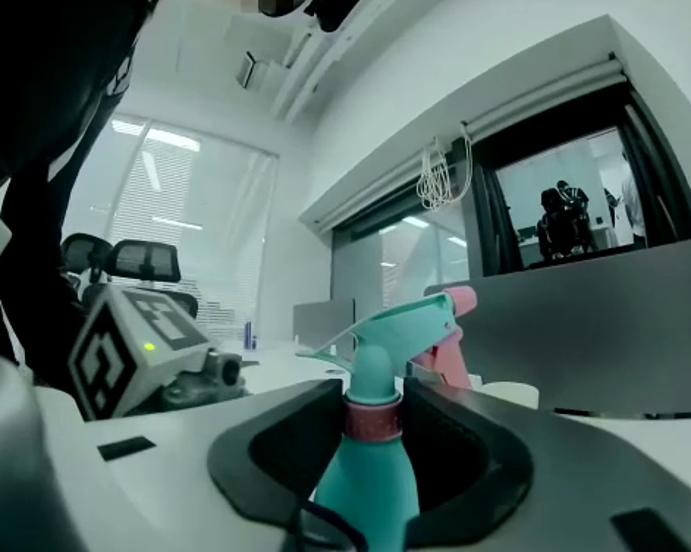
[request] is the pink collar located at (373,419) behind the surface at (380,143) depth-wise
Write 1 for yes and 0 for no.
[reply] 0
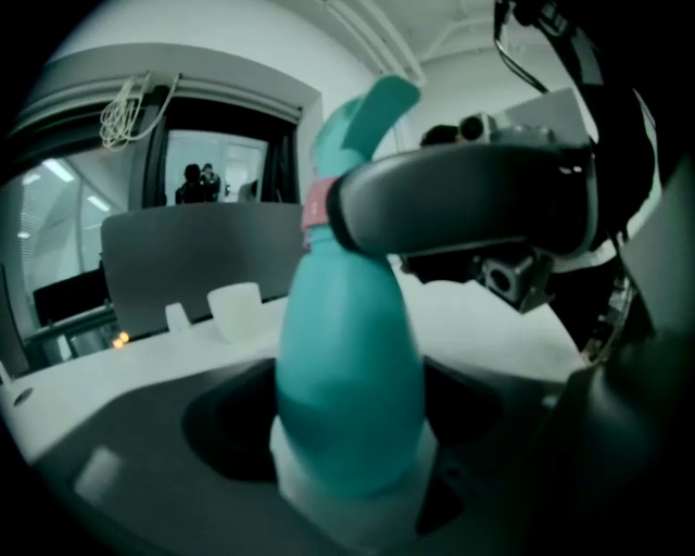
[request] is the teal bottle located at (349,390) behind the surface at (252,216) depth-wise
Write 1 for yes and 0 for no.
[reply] 0
